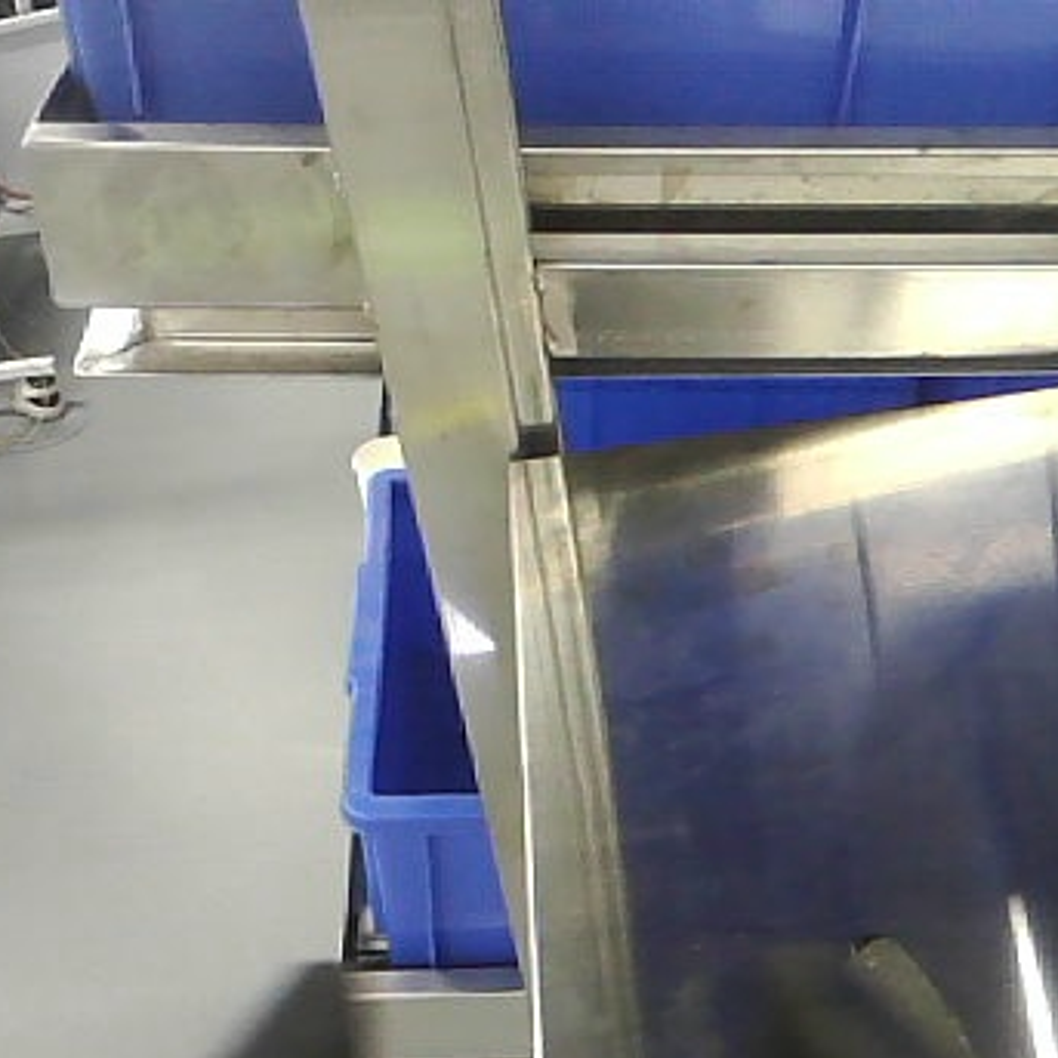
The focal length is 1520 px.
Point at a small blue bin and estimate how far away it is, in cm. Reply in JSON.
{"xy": [411, 803], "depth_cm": 85.0}
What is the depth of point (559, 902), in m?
0.427
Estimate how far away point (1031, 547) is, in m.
0.522
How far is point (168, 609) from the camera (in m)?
1.839
